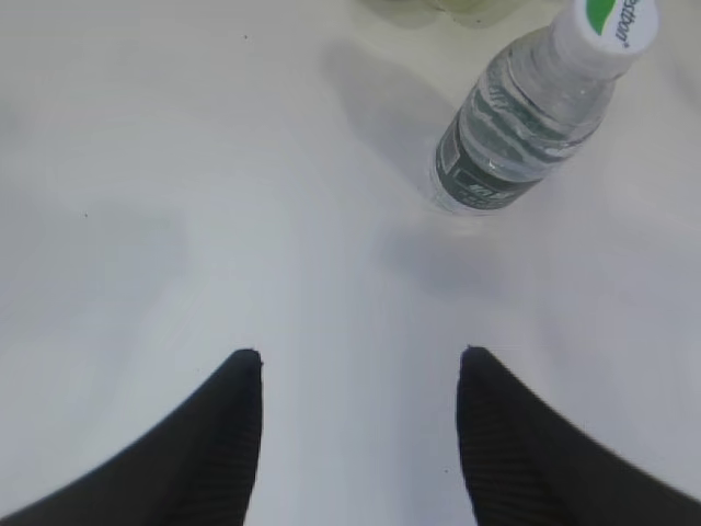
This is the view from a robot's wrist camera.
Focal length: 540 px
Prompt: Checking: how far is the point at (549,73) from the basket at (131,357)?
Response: Basket not found

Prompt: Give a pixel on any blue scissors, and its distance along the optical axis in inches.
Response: Blue scissors not visible

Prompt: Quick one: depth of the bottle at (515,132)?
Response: 9.5 in

